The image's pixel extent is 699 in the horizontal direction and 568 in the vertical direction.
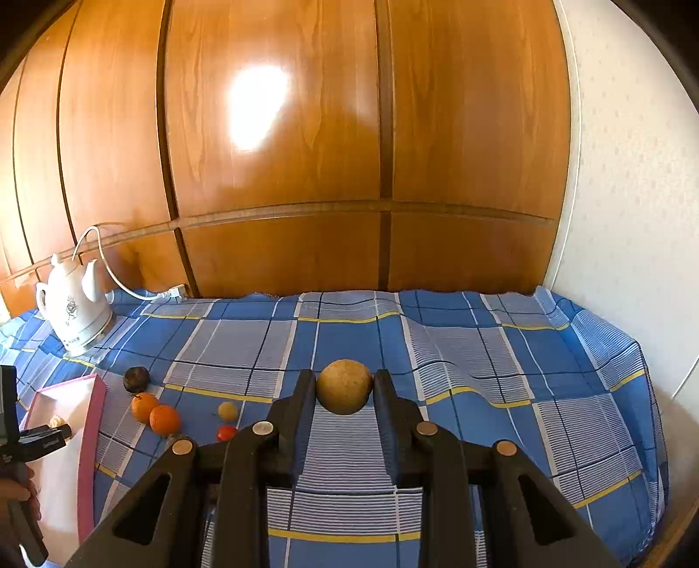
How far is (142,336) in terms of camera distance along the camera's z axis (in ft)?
1.262

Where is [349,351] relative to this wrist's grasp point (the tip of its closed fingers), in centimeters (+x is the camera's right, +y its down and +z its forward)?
(0.6, 2.7, 24.0)

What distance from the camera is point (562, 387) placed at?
0.910 ft

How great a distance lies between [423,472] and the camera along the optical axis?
62 mm

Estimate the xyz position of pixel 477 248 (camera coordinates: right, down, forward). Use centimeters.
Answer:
(25.6, -10.9, 46.2)

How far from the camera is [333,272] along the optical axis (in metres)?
0.492

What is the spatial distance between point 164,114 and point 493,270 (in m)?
0.703

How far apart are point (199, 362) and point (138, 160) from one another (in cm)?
40.5

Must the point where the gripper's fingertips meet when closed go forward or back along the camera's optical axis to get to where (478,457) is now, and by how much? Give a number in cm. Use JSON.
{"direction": "back", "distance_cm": 6.6}

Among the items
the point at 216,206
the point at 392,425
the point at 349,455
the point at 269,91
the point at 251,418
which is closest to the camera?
the point at 392,425

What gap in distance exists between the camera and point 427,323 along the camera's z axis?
416mm

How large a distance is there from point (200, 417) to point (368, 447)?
7.90 inches

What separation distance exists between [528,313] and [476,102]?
0.391 meters

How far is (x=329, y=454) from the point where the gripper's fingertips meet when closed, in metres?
0.163

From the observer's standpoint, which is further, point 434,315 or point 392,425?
point 434,315

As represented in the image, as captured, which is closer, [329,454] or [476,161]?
[329,454]

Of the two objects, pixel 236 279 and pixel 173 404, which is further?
pixel 236 279

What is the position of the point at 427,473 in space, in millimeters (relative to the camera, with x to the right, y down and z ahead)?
(23, 46, 61)

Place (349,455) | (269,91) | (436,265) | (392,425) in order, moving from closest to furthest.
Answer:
(392,425) < (349,455) < (269,91) < (436,265)

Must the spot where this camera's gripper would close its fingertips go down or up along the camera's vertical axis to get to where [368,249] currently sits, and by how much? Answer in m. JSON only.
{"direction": "up", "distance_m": 0.136}

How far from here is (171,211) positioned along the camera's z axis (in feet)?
1.356

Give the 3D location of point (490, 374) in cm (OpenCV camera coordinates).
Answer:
(20.0, 9.4, 32.0)

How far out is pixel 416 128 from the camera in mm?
346

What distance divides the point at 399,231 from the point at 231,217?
11.76 inches

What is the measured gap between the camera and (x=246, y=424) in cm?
27.0

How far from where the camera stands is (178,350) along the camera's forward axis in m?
0.365

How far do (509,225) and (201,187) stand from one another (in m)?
0.576
